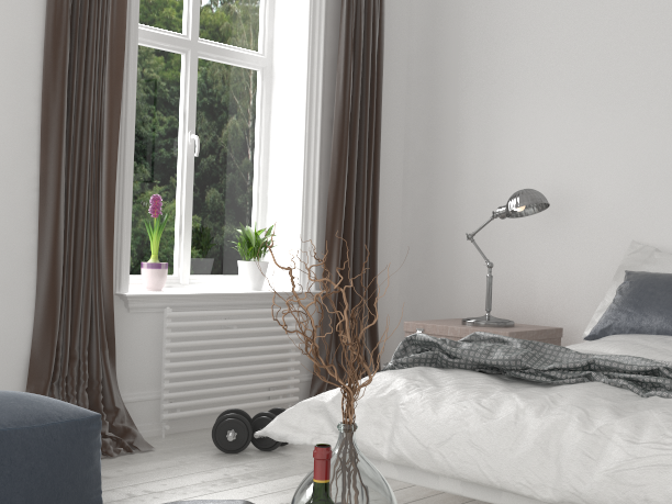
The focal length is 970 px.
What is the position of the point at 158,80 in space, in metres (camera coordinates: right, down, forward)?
(-0.91, -0.88, 5.07)

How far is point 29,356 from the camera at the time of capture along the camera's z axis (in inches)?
165

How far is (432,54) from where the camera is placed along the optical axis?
19.2 feet

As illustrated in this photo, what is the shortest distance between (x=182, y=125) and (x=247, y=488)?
217 cm

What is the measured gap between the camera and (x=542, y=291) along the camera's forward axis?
5.29 meters

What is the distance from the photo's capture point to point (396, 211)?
234 inches

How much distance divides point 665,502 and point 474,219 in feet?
11.1

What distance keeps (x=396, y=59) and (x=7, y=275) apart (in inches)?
110

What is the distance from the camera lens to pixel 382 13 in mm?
5639

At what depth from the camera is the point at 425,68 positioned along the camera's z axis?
231 inches

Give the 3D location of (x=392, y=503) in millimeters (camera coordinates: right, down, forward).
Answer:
(107, 473, 1829)

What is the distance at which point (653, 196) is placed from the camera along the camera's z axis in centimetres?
486

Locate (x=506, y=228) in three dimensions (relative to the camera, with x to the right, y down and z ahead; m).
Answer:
(0.97, -0.13, 5.46)

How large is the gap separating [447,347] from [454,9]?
2.99 m

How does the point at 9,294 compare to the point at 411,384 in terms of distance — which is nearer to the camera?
the point at 411,384

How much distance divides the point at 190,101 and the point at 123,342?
54.4 inches

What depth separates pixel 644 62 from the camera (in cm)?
491

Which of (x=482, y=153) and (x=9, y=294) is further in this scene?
(x=482, y=153)

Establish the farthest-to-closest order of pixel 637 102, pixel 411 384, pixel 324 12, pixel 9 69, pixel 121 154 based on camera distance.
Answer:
pixel 324 12
pixel 637 102
pixel 121 154
pixel 9 69
pixel 411 384

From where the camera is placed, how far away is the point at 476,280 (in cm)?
560

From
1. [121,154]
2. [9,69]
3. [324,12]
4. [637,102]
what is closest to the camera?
[9,69]

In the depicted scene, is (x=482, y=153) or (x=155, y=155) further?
(x=482, y=153)

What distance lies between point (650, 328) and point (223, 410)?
2.09 meters
